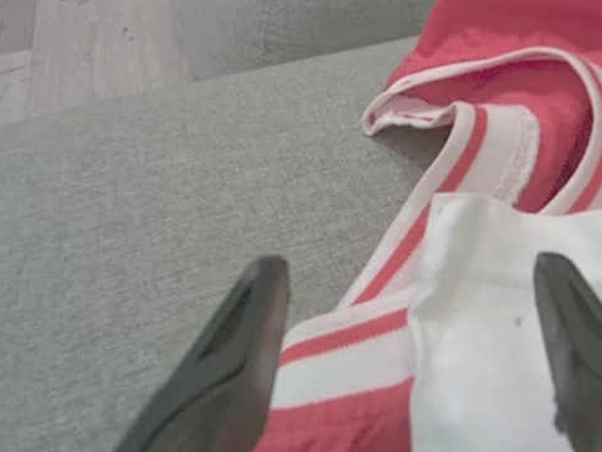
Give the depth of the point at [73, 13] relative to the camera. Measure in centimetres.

109.4 centimetres

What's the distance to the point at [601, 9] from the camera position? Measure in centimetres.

16.7 centimetres

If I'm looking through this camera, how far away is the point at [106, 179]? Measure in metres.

0.211 metres

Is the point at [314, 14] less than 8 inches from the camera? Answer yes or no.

No

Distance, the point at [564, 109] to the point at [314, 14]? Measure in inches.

11.4 inches

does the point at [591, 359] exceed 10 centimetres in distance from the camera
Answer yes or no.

No

